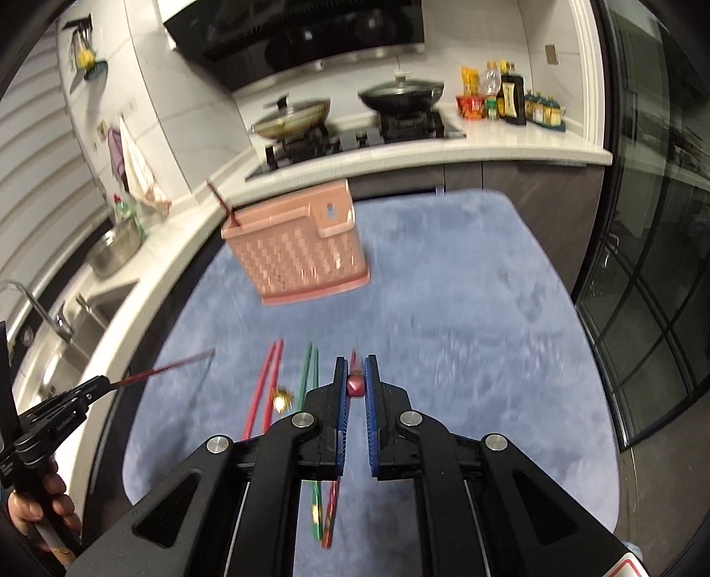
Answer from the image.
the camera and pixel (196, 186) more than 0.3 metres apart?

yes

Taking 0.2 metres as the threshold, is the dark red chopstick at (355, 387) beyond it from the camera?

no

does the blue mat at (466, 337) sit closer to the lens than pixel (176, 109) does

yes

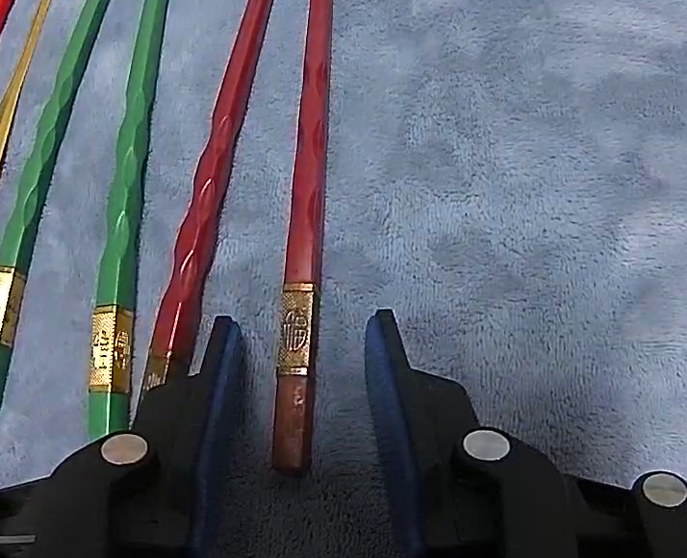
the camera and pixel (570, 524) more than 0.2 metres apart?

no

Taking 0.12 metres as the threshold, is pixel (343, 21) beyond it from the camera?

yes

